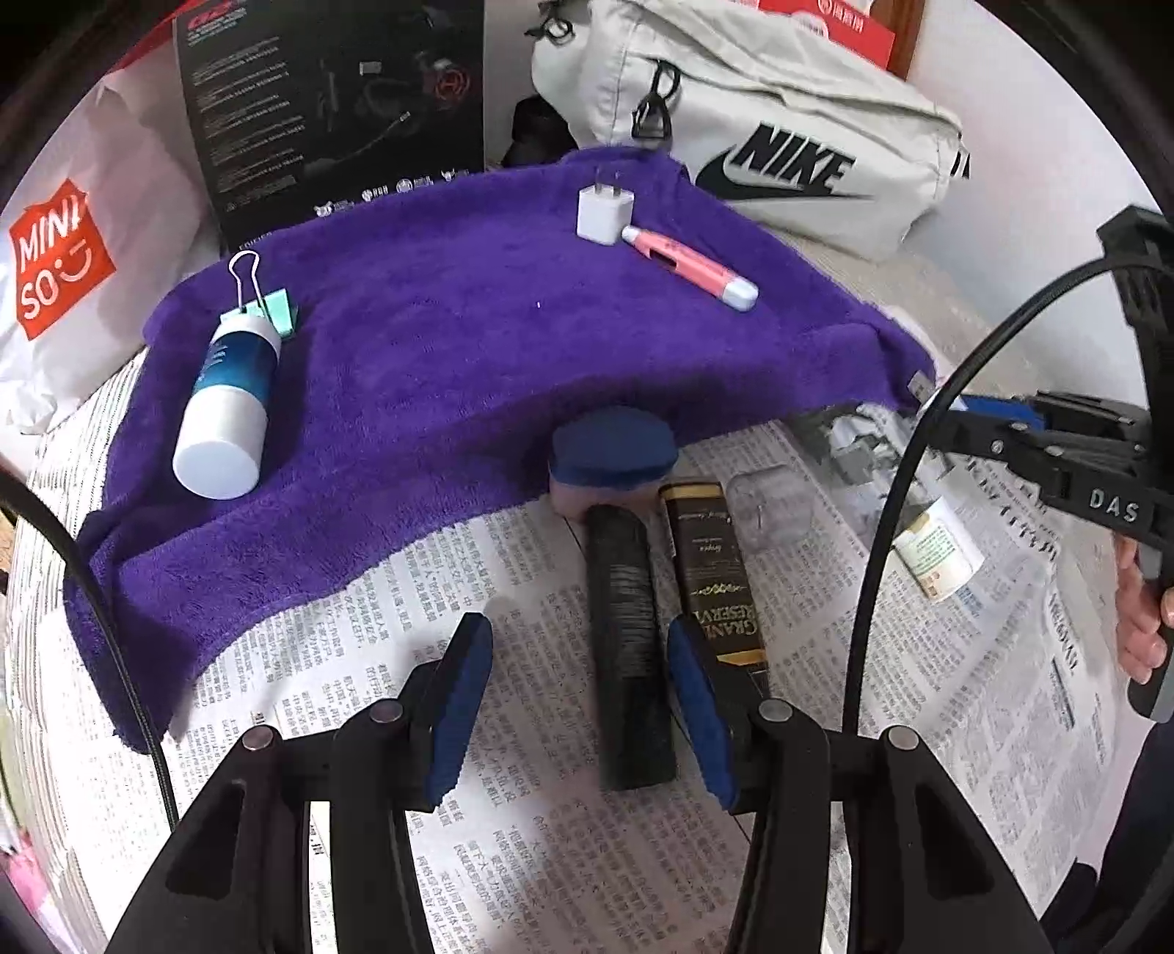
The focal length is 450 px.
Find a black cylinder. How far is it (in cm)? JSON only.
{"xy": [632, 646], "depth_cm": 11.5}
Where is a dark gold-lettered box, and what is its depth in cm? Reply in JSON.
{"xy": [716, 573], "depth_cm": 12.9}
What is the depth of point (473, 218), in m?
0.228
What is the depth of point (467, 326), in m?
0.184
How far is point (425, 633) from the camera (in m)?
0.125
